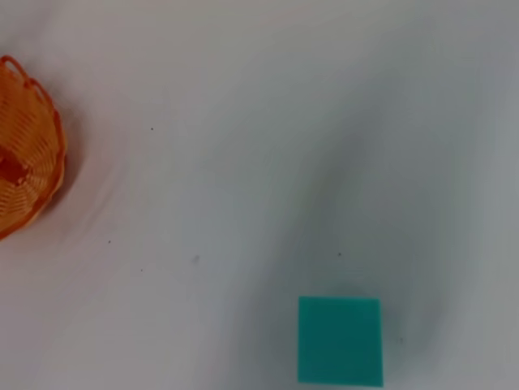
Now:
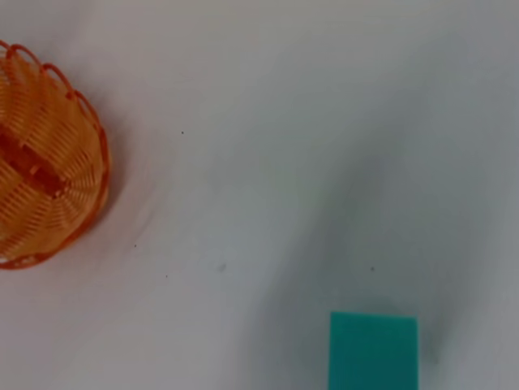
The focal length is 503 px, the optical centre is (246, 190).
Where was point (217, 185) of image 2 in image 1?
[186, 177]
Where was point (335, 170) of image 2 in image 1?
[303, 158]
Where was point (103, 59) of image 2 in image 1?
[64, 52]
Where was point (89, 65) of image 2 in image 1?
[50, 59]
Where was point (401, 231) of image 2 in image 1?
[369, 217]
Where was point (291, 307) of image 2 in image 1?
[263, 296]
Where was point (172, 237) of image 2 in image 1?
[142, 231]
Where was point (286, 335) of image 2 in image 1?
[259, 324]
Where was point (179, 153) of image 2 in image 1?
[146, 145]
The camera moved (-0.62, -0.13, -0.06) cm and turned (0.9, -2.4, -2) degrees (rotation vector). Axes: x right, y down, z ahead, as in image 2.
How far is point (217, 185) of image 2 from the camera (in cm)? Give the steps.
In image 1: (186, 177)
Lens distortion: small
With the camera's turn undone = (186, 177) rotated by (-0.9, 2.4, 2) degrees = (208, 183)
Shift in x = 208 - 217 = -9 px, too small to triangulate
Depth by eye ≈ 32.0 cm
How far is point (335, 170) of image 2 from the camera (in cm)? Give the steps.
In image 1: (303, 158)
Lens distortion: small
With the camera's turn undone = (303, 158) rotated by (-0.9, 2.4, 2) degrees = (325, 168)
Shift in x = 325 - 335 = -10 px
Pixels from centre = 325 - 246 = 79 px
Depth = (focal length * move right - pixels from centre * move ahead) / shift = (503 * (-0.62) - 79 * (-0.06)) / (-10) = (-311.86 - (-4.74)) / (-10) = -307.12 / (-10) = 30.7 cm
